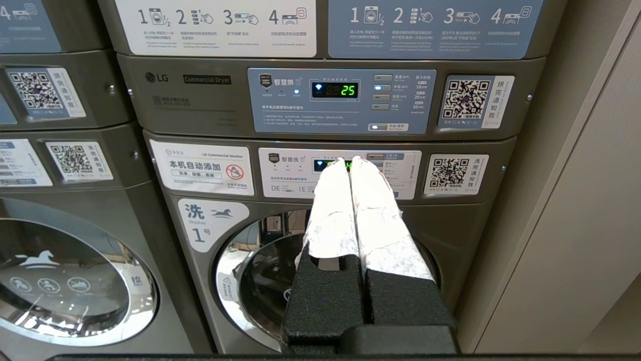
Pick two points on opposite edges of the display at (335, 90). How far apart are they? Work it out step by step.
Actual size ≈ 6.9 cm
Edge pixels: (312, 90), (357, 90)
Size in pixels = 357 − 312 = 45 px
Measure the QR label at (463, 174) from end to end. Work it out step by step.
Actual size ≈ 10.4 cm
Edge pixels: (427, 174), (484, 174)
Size in pixels = 484 − 427 = 57 px
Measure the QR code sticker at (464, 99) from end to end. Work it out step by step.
Actual size ≈ 6.4 cm
Edge pixels: (445, 99), (486, 99)
Size in pixels = 486 − 445 = 41 px
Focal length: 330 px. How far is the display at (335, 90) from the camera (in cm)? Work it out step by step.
Distance from the camera = focal length × actual size / size in pixels = 330 × 6.9 / 45 = 50.6 cm
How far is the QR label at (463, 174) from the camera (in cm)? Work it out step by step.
Distance from the camera = focal length × actual size / size in pixels = 330 × 10.4 / 57 = 60.2 cm
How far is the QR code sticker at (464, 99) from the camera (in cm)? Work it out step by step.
Distance from the camera = focal length × actual size / size in pixels = 330 × 6.4 / 41 = 51.5 cm
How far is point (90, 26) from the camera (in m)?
0.52
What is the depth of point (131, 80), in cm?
53.4
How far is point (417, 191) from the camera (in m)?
0.61
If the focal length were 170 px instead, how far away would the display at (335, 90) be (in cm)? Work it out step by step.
Distance from the camera = focal length × actual size / size in pixels = 170 × 6.9 / 45 = 26.1 cm
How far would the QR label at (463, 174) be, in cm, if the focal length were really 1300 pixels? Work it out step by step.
Distance from the camera = focal length × actual size / size in pixels = 1300 × 10.4 / 57 = 237.2 cm
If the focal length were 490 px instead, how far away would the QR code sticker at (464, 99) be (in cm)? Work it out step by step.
Distance from the camera = focal length × actual size / size in pixels = 490 × 6.4 / 41 = 76.5 cm
